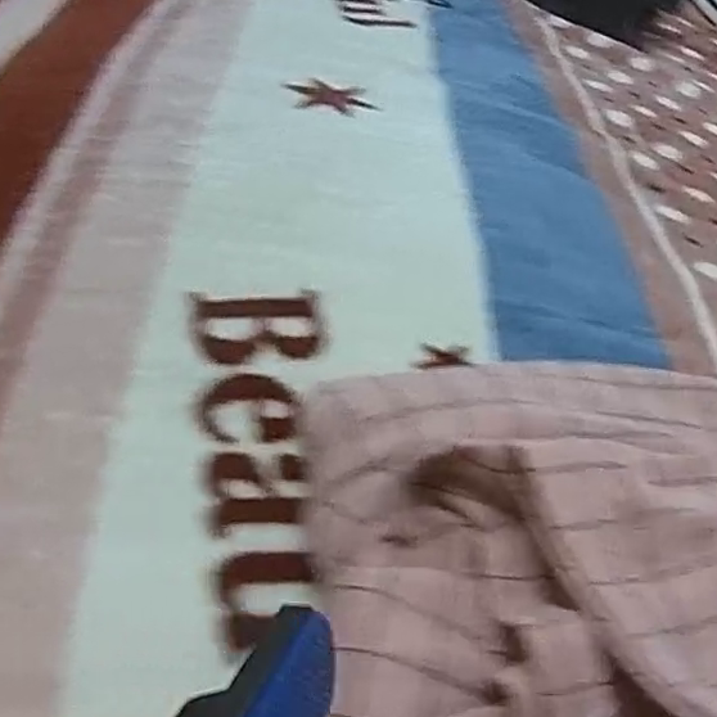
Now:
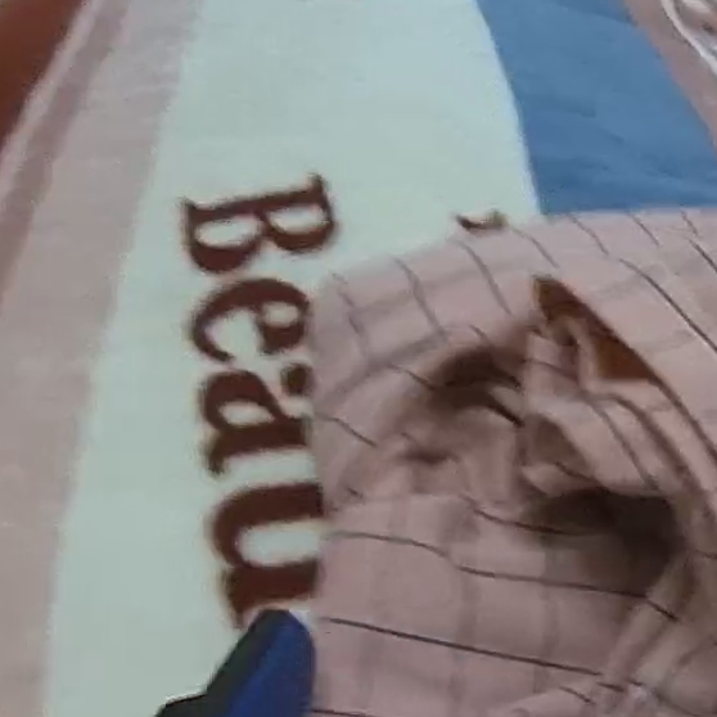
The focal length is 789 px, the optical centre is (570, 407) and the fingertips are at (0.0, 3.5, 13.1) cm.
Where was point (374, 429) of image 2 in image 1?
[366, 513]
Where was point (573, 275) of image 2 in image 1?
[526, 407]
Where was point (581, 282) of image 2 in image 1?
[531, 413]
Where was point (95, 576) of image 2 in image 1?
[112, 607]
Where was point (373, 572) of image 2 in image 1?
[360, 624]
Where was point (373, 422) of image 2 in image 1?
[366, 507]
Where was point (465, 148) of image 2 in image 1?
[436, 283]
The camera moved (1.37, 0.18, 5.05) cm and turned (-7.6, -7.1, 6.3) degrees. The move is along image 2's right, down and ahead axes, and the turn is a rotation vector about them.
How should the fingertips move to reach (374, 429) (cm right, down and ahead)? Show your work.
Match in image 1: (366, 513)
Lens distortion: small
Corrected for the turn = (366, 513) rotated by (7.6, 7.1, -6.3) degrees = (476, 422)
Shift in x = 476 - 374 = 102 px
Pixels from centre = 476 - 570 = -94 px
Depth = (focal length * move right - pixels from centre * move ahead) / shift = (789 * 1.37 - (-94) * 5.05) / 102 = (1080.93 - (-474.7)) / 102 = 1555.63 / 102 = 15.3 cm
Right of the camera = (x - centre x) * depth / focal length = (374 - 570) * 15.3 / 789 = -3.8 cm
Down from the camera = (y - centre y) * depth / focal length = (429 - 407) * 15.3 / 789 = 0.4 cm
Offset = (right, down, depth) - fingertips = (-3.8, 0.4, 15.3) - (0.0, 3.5, 13.1) = (-3.8, -3.1, 2.2) cm
Between the fingers? no
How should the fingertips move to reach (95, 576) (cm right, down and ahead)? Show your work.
Match in image 1: (112, 607)
Lens distortion: large, but it mostly cancels out here
Corrected for the turn = (112, 607) rotated by (7.6, 7.1, -6.3) degrees = (261, 530)
Shift in x = 261 - 95 = 166 px
Pixels from centre = 261 - 570 = -309 px
Depth = (focal length * move right - pixels from centre * move ahead) / shift = (789 * 1.37 - (-309) * 5.05) / 166 = (1080.93 - (-1560.45)) / 166 = 2641.38 / 166 = 15.9 cm
Right of the camera ≈ -11.2 cm
Down from the camera ≈ 4.0 cm
Offset = (right, down, depth) - fingertips = (-11.2, 4.0, 15.9) - (0.0, 3.5, 13.1) = (-11.2, 0.5, 2.8) cm
Between the fingers? no
